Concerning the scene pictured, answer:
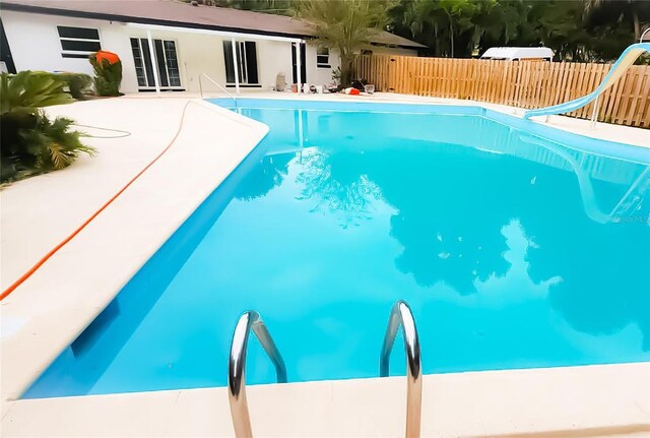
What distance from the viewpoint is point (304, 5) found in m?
16.7

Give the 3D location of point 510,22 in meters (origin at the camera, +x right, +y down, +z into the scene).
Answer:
(11.13, -11.77, 22.56)

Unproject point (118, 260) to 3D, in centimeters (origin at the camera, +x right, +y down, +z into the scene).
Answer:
(-171, 35, 312)

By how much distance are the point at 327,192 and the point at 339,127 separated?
16.7ft

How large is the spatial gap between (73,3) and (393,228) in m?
16.0

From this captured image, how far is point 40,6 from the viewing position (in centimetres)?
1229

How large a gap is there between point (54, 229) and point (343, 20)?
50.5 feet

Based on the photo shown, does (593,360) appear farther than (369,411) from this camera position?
Yes

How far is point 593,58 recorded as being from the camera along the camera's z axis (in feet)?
83.3

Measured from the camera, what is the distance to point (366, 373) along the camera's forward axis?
256cm

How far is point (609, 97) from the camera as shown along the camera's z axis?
31.1 ft

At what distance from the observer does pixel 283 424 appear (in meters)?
1.68

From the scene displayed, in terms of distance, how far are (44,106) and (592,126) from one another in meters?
11.0

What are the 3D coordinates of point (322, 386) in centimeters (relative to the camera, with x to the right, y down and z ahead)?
(-1, 84, 189)

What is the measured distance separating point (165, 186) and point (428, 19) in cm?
2213

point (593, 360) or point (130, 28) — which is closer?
point (593, 360)

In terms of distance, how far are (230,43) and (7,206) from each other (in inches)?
606

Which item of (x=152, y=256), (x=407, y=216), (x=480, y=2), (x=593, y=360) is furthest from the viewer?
(x=480, y=2)

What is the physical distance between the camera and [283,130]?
1011 centimetres

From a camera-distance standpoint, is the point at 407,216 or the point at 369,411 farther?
the point at 407,216

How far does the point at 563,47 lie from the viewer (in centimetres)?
2494

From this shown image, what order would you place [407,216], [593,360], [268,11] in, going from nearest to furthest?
[593,360]
[407,216]
[268,11]

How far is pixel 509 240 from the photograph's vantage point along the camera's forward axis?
433cm
